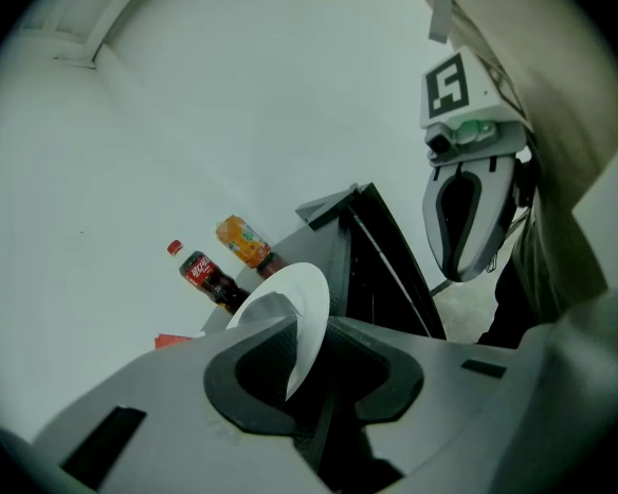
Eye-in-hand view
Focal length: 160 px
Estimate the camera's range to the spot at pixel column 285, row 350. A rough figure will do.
Its depth is about 9 cm.
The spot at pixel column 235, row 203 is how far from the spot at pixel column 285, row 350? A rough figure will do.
Around 64 cm, point to point.
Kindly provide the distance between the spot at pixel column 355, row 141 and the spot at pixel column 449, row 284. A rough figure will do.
Roughly 103 cm in a straight line.
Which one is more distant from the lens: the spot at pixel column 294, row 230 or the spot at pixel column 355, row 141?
The more distant is the spot at pixel column 294, row 230.
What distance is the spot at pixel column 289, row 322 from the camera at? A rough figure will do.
9 cm or so.
